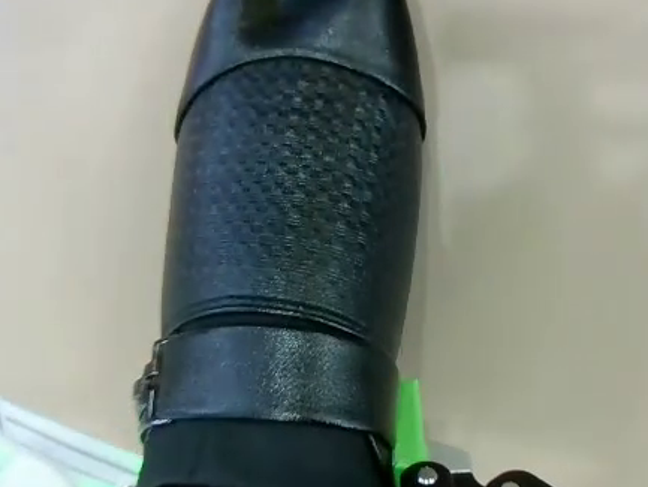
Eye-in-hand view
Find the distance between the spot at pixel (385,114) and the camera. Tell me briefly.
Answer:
Roughly 144 mm.
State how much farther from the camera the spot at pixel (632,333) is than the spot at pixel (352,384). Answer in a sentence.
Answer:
My estimate is 74 mm.
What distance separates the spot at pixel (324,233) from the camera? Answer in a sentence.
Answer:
It's about 120 mm away.
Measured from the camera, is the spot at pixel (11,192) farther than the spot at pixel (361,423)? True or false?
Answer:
true
